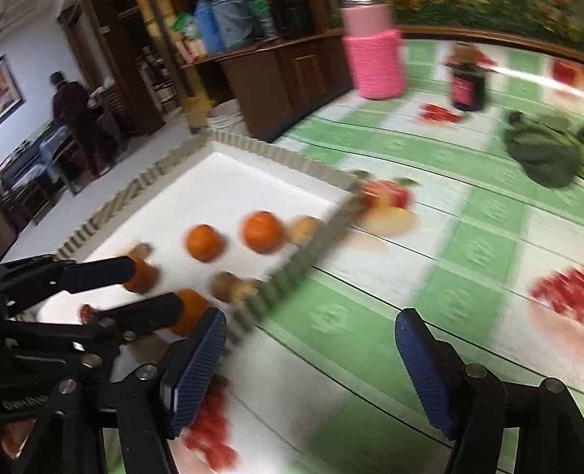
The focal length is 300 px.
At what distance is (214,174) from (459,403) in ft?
1.060

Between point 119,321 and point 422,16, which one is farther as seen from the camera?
point 422,16

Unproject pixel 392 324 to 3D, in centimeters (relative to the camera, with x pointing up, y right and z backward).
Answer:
(-5.5, 6.2, -17.2)

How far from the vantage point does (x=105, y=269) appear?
0.169m

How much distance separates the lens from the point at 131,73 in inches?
111.81

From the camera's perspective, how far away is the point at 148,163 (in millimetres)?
2577

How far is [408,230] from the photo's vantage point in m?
0.219

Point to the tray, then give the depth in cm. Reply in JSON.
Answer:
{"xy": [228, 181], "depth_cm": 31.6}

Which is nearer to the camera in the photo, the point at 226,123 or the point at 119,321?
the point at 119,321

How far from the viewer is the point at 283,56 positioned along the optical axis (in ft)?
4.028

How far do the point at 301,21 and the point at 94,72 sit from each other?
4.010 m

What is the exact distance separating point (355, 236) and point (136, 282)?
186 millimetres

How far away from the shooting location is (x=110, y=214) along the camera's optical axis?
0.294 meters

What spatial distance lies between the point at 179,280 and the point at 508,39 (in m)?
1.203

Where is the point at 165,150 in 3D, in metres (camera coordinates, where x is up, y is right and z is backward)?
(0.844, -1.257, -2.657)

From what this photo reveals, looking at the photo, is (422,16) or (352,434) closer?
(352,434)

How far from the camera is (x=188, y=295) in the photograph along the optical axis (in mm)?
190

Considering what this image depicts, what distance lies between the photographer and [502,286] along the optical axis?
16.1 cm
